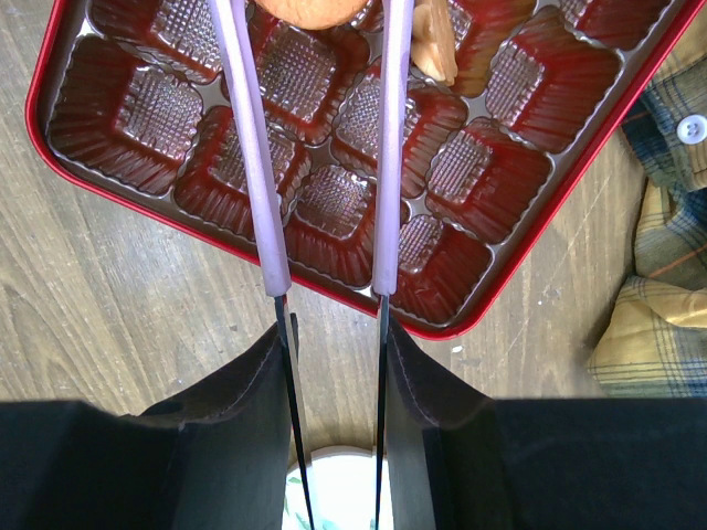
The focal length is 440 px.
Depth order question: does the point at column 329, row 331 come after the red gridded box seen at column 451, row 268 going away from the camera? Yes.
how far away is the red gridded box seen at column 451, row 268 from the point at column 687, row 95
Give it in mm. My estimate is 126 millimeters.
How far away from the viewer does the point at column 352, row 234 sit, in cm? Depth: 21.9 centimeters.
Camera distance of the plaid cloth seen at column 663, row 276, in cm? Estimated at 23.7 centimeters.
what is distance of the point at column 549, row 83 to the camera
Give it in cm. The camera is 19.5 centimeters from the point at column 549, row 83.
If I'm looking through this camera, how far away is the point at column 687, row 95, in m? 0.187 meters.
